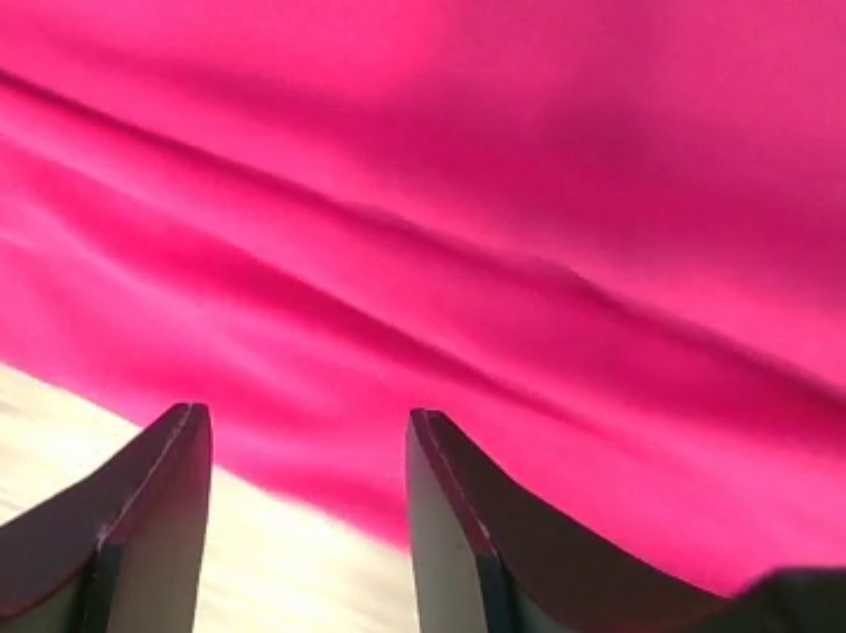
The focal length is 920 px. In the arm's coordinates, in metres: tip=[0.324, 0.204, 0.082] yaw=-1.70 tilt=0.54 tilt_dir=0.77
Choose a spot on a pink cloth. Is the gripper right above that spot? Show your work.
Pink cloth: pixel (594, 104)
Spot straight below the gripper: (431, 262)
Offset right in the image: about 0.028 m
Offset up in the image: about 0.039 m
Image right, in the arm's axes = (cos(yaw), sin(yaw)) = (cos(-1.70), sin(-1.70)) = (-0.129, -0.992)
Image up, in the arm's axes = (-sin(yaw), cos(yaw)) = (0.992, -0.129)
Move = offset right * image right + offset up * image up = 0.028 * (-0.129, -0.992) + 0.039 * (0.992, -0.129) = (0.035, -0.033) m
Goal = tip + move = (0.324, 0.204) + (0.035, -0.033) = (0.359, 0.171) m
Length of the move = sqrt(0.035^2 + (-0.033)^2) = 0.048 m
Lined up (within 0.02 m)? 0.048 >= 0.02, so no
